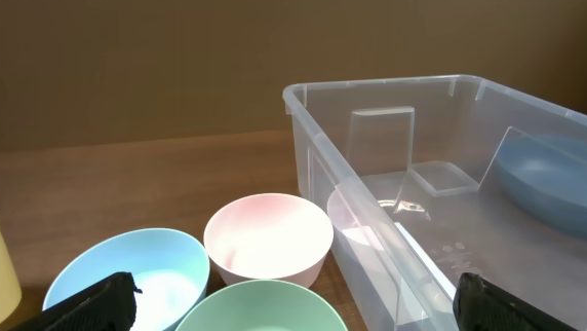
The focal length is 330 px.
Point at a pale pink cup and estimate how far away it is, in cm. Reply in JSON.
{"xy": [268, 237], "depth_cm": 35.7}
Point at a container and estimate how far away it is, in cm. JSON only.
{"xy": [263, 318], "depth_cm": 26.0}
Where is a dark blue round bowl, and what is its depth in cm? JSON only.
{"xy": [559, 176], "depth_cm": 35.1}
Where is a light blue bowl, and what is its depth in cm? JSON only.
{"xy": [158, 253], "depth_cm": 31.3}
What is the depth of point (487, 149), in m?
0.438
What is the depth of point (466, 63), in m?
0.638
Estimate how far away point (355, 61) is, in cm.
59.1
